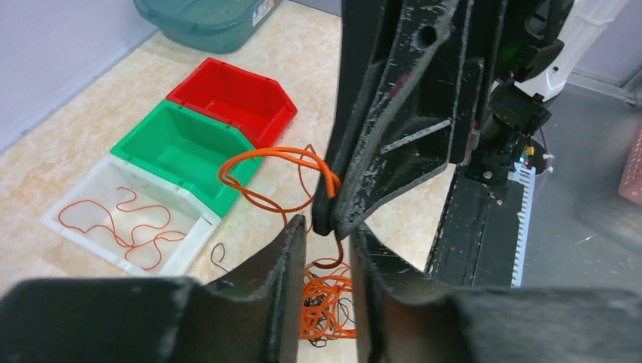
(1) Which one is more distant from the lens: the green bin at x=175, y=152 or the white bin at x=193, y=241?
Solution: the green bin
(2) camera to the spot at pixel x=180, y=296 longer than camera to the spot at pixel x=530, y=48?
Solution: no
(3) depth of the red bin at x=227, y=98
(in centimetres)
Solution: about 62.1 centimeters
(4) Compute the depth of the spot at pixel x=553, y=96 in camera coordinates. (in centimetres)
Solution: about 46.8 centimeters
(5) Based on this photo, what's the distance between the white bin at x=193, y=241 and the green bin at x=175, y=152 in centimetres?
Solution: about 19.3 centimeters
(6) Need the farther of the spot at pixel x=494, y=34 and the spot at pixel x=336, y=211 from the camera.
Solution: the spot at pixel x=494, y=34
